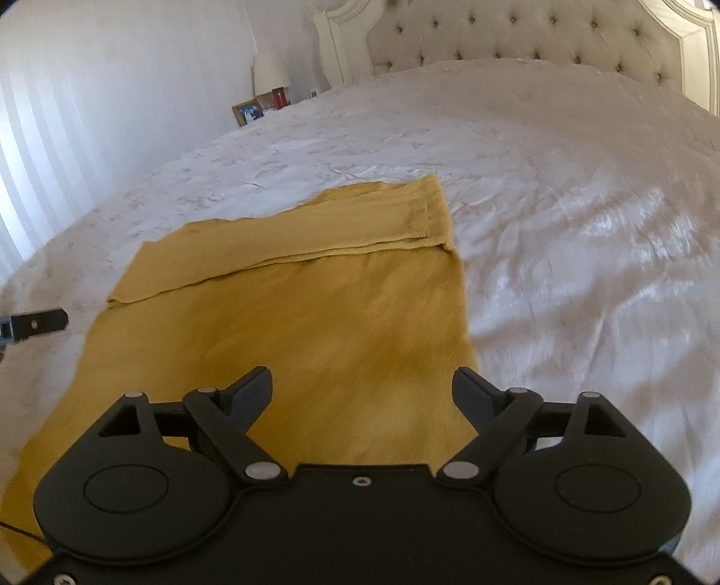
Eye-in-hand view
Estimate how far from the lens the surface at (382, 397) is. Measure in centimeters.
17.9
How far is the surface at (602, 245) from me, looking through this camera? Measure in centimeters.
23.5
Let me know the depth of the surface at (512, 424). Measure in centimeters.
7.3
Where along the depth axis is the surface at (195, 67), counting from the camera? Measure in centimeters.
118.1
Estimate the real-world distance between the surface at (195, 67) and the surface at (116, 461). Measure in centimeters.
182.6
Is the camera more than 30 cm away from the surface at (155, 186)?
yep
